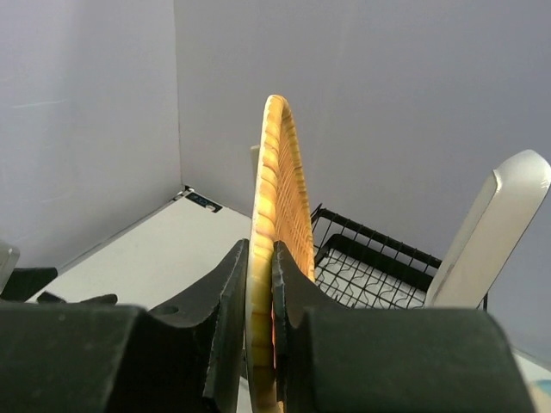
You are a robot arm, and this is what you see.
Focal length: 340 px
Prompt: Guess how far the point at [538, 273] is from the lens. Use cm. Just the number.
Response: 62.9

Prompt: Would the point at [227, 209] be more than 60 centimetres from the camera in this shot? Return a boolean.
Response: true

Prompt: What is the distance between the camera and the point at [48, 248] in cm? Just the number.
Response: 70.2

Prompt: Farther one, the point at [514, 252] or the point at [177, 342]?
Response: point at [514, 252]

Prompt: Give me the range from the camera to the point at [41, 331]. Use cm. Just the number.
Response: 3.2

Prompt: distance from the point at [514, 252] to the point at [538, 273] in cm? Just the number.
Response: 5.6

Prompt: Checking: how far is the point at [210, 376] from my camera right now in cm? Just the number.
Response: 6.2

